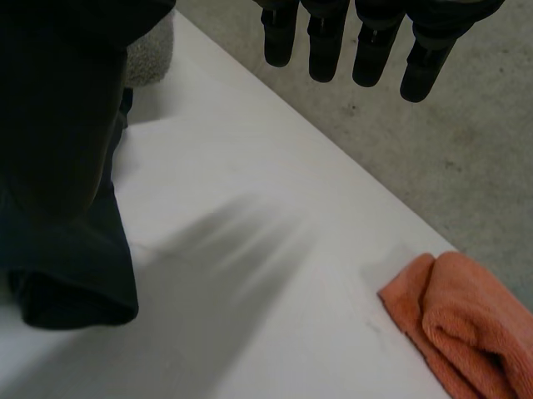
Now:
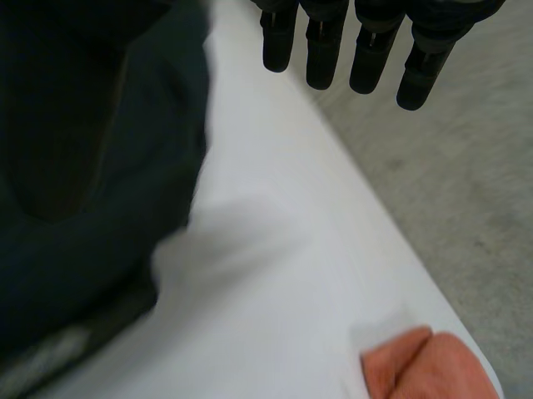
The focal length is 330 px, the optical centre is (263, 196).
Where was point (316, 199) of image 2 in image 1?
[285, 156]
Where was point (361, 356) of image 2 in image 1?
[379, 294]
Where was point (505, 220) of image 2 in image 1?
[467, 134]
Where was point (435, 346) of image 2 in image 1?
[444, 265]
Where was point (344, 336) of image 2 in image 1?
[356, 278]
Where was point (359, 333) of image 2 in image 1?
[369, 273]
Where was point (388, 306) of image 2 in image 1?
[386, 243]
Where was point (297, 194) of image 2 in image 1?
[264, 153]
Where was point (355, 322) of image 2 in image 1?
[361, 264]
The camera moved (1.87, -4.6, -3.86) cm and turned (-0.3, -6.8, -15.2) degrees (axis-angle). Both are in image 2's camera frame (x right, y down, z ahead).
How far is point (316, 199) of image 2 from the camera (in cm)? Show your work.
In image 1: (285, 156)
Lens distortion: small
Corrected for the turn = (285, 156) rotated by (0.3, 6.8, 15.2) degrees = (335, 166)
Shift in y = 166 - 199 = -33 px
Pixels from centre = 166 - 196 = -30 px
Depth = (focal length · move down - pixels from centre · move ahead) / shift = (330 · (-4.6) - (-30) · (-3.86)) / (-33) = (-1518 - 115.8) / (-33) = -1633.8 / (-33) = 49.5 cm
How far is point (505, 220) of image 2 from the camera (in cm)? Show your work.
In image 1: (467, 134)
Lens distortion: small
Corrected for the turn = (467, 134) rotated by (0.3, 6.8, 15.2) degrees = (536, 193)
Shift in x = 536 - 505 = 31 px
Pixels from centre = 536 - 263 = 273 px
Depth = (focal length · move right - pixels from centre · move ahead) / shift = (330 · 1.87 - 273 · (-3.86)) / 31 = (617.1 - (-1053.78)) / 31 = 1670.88 / 31 = 53.9 cm
